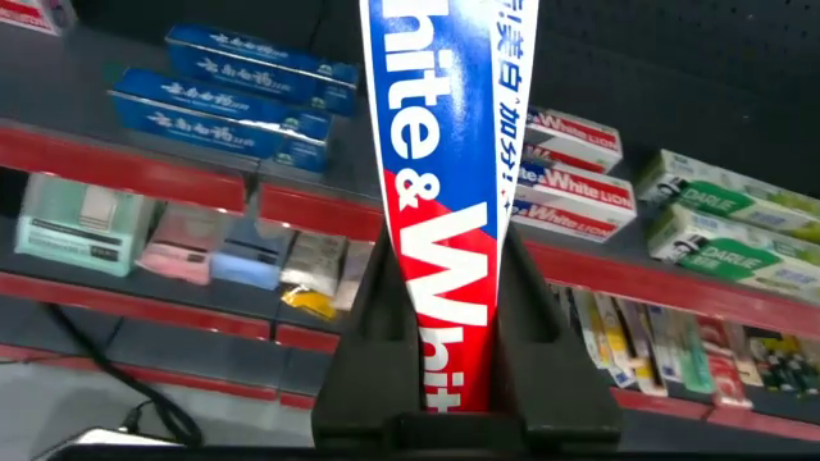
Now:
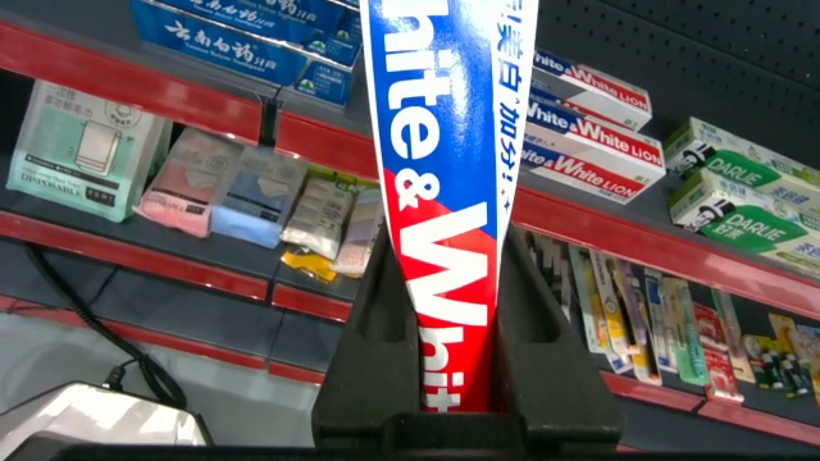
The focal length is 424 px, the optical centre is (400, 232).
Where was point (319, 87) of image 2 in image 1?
[296, 159]
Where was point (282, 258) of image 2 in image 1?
[282, 298]
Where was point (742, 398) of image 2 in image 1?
[750, 404]
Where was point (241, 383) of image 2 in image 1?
[254, 415]
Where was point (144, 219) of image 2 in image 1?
[147, 272]
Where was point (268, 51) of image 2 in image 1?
[245, 132]
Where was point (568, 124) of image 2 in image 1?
[536, 177]
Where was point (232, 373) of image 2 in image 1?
[245, 406]
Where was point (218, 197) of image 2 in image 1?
[217, 244]
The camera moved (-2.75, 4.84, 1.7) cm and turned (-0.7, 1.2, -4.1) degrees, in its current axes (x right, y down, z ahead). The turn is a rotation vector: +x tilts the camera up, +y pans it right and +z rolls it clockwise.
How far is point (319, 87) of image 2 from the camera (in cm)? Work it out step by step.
Same point in image 1: (296, 159)
Lens distortion: small
With the camera's turn undone = (296, 159) rotated by (0.7, -1.2, 4.1) degrees = (292, 146)
Disparity in y = 146 - 87 = 59 px
Pixels from centre = 146 - 232 = -86 px
Depth = (focal length * move down - pixels from centre * move ahead) / disparity = (424 * 4.84 - (-86) * 1.7) / 59 = (2052.16 - (-146.2)) / 59 = 2198.36 / 59 = 37.3 cm
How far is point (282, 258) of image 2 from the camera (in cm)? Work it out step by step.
Same point in image 1: (282, 298)
Lens distortion: small
With the camera's turn undone = (282, 298) rotated by (0.7, -1.2, 4.1) degrees = (268, 284)
Disparity in y = 284 - 258 = 26 px
Pixels from centre = 284 - 232 = 52 px
Depth = (focal length * move down - pixels from centre * move ahead) / disparity = (424 * 4.84 - 52 * 1.7) / 26 = (2052.16 - 88.4) / 26 = 1963.76 / 26 = 75.5 cm
